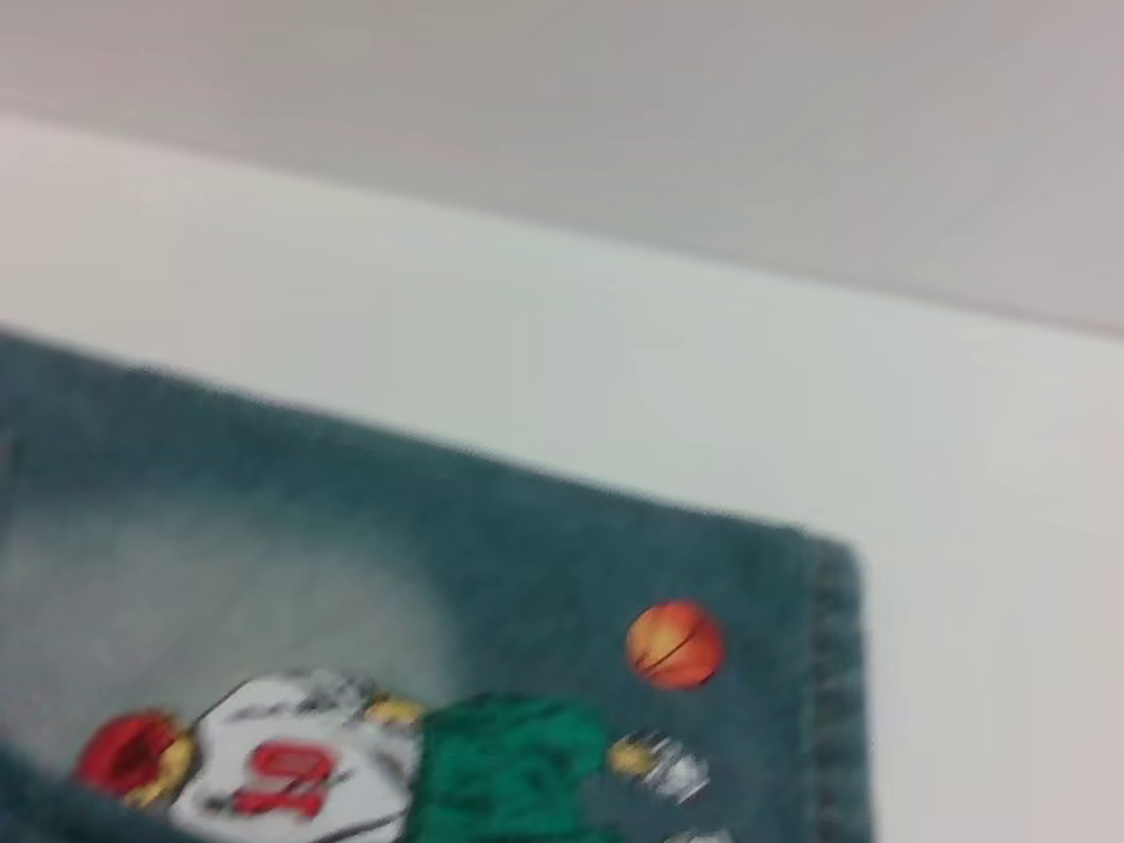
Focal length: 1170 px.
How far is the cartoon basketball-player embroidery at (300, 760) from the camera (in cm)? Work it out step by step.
Physical span ≈ 15.8 cm
Opposite edges: (80, 760), (701, 760)
Span in pixels = 701 - 80 = 621 px
Distance from the camera = focal length × physical span / span in pixels = 1170 × 15.8 / 621 = 29.8 cm
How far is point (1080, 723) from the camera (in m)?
0.347
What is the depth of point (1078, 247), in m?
0.435
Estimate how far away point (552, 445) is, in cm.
38.7
